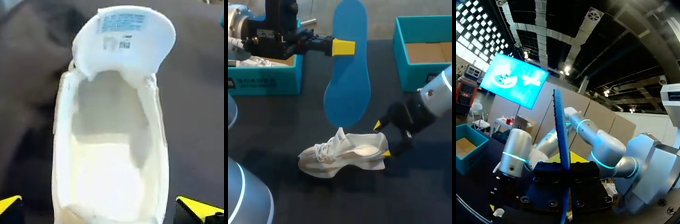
**Need depth of the point at <34, 146> from the camera.**
0.239 m

**Compare the depth of the point at <221, 114> and the point at <186, 21>; which is closer to the camera?**
the point at <221, 114>

**Camera-wise, the point at <35, 53> or the point at <184, 144>, which is closer?**
the point at <184, 144>

**Please verify whether the lens is less than 0.1 m from the point at <223, 122>.**
no

